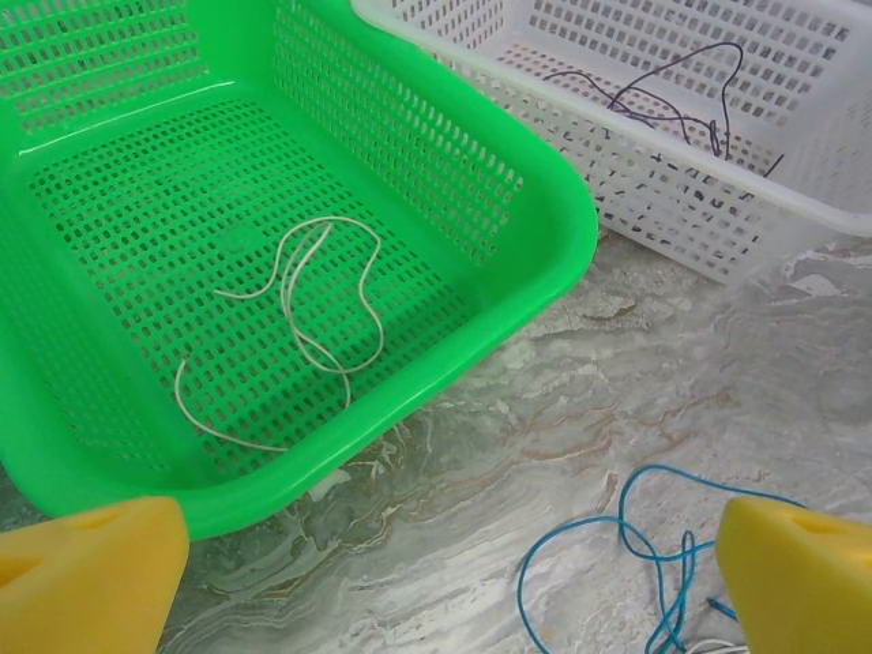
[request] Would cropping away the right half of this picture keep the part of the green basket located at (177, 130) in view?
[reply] Yes
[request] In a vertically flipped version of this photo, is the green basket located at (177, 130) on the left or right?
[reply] Left
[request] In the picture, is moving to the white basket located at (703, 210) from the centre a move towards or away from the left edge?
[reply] Away from
